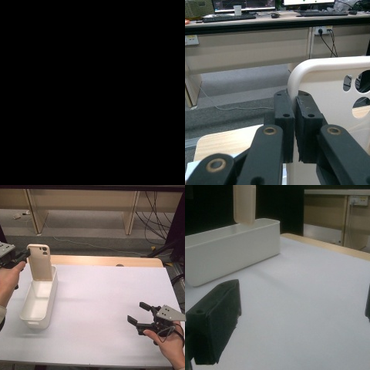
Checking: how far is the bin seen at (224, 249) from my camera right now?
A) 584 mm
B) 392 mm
B)
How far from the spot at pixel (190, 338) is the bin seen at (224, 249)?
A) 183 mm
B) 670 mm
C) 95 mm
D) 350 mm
D)
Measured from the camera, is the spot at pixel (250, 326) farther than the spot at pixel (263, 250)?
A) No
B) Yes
A)
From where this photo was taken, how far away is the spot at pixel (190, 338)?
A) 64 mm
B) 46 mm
A)
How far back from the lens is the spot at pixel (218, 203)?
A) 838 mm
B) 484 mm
A)
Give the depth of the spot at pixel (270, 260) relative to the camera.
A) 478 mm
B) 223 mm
A)
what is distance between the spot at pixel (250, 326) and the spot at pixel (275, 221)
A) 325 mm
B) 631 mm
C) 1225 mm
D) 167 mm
A)
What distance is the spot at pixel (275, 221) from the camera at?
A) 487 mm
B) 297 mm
A)
